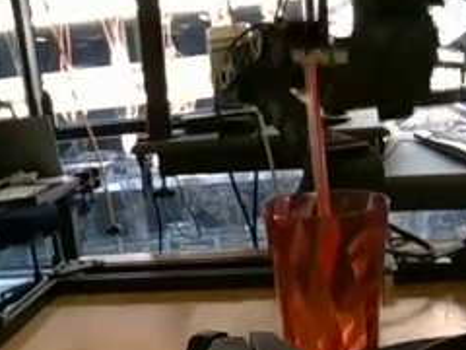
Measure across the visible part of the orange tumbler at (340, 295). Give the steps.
Real size ≈ 7.6 cm
Edges: (276, 295), (381, 295)
Size in the image = 381 − 276 = 105 px
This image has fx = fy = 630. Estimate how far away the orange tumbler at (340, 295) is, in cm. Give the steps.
Depth = focal length × real size / size in the image = 630 × 7.6 / 105 = 45.6 cm
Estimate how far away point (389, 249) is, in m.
0.77
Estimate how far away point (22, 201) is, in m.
2.00
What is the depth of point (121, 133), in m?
3.36
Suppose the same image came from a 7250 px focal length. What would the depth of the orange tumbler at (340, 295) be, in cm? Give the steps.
Depth = focal length × real size / size in the image = 7250 × 7.6 / 105 = 524.8 cm
